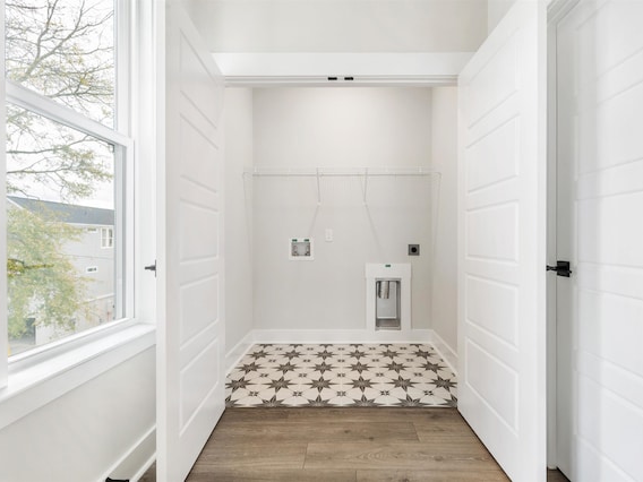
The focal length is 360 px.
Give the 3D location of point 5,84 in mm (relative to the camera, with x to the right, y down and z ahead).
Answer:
(-935, -464, 1102)

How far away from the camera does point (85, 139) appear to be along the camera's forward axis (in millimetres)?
1563

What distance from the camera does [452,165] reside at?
309 cm

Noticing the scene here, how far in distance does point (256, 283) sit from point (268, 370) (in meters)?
1.08

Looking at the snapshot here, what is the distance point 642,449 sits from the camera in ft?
3.83

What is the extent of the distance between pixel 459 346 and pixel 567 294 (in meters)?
0.84

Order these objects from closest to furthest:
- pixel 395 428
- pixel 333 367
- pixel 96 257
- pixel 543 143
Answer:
pixel 543 143 → pixel 96 257 → pixel 395 428 → pixel 333 367

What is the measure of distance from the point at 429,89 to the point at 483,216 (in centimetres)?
242

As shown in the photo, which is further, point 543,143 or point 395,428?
point 395,428

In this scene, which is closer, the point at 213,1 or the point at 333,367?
the point at 213,1

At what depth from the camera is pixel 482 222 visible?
6.08 feet

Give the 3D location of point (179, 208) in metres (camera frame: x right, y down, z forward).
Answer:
(-0.60, -0.14, 1.56)

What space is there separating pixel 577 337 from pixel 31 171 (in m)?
2.20

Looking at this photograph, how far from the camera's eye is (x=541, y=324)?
136 centimetres

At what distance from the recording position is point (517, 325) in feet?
4.96

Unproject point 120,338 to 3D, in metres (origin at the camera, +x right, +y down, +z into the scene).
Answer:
(-0.90, 0.44, 1.66)

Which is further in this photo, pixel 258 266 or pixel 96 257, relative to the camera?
pixel 258 266

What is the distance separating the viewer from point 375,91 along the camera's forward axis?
148 inches

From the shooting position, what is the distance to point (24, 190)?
124 cm

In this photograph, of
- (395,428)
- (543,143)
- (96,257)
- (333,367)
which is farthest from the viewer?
(333,367)

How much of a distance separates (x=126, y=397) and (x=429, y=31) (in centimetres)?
260

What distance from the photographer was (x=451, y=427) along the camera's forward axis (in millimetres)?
2056

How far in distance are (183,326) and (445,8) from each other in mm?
2364
